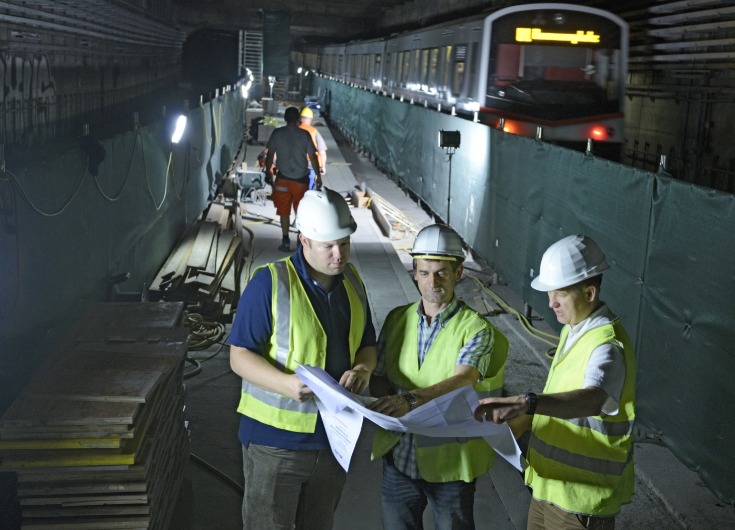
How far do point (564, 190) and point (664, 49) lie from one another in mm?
11461

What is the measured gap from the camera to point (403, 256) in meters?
12.6

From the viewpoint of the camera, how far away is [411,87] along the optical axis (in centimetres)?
2269

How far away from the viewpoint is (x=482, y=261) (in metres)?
12.0

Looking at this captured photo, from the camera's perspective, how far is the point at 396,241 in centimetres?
1356

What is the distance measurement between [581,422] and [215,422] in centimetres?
347

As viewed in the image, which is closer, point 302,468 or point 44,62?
point 302,468

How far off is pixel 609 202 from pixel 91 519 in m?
4.71

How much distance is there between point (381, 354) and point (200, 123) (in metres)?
11.4

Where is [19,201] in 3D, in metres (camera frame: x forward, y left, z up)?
(4.54, 2.11, 0.38)

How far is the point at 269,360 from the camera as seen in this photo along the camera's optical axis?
10.4 ft

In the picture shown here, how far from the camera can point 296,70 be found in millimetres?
70312

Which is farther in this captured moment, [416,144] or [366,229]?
[416,144]

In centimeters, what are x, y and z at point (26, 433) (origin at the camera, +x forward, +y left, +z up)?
(340, 155, -76)

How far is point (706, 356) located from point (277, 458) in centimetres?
292

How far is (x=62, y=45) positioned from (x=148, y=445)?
45.9 feet

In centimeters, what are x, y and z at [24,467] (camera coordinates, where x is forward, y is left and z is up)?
(342, 157, -93)

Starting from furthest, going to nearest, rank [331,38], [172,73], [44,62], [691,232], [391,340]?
[331,38], [172,73], [44,62], [691,232], [391,340]

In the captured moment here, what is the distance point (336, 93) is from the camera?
37438mm

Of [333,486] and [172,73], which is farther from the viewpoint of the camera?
[172,73]

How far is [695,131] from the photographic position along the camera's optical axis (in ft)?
58.2

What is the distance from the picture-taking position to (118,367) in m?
3.93

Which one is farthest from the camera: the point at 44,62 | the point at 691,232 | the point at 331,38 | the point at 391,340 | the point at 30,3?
the point at 331,38
